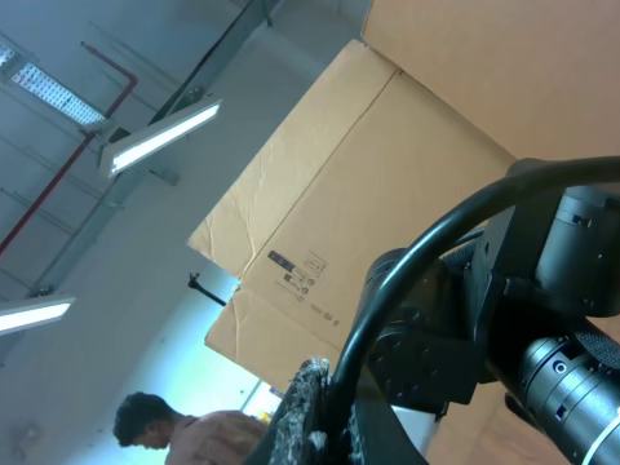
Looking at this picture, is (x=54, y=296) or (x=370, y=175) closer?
(x=370, y=175)

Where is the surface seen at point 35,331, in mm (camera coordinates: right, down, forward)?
(-2790, 1010, 4513)

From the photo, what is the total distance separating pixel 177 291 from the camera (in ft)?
14.593

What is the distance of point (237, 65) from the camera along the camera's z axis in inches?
191.45

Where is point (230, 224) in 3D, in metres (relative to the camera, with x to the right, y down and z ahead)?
(-0.185, -0.020, 1.010)

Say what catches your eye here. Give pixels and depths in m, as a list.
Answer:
- cardboard box (363, 168): 1.032 m

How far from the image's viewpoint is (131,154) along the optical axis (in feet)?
12.807

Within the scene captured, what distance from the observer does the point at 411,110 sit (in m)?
1.050

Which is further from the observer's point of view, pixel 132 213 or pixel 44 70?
pixel 132 213

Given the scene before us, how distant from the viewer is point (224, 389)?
421.9 cm

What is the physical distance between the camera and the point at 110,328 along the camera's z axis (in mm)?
4446

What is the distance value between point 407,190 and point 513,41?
424 millimetres

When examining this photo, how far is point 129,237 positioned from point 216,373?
1707 mm

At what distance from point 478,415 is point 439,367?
913 millimetres

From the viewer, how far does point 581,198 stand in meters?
0.171

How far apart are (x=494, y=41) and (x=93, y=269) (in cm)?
470.4

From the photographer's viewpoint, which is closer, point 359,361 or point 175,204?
point 359,361

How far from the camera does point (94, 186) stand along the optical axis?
4.498 m
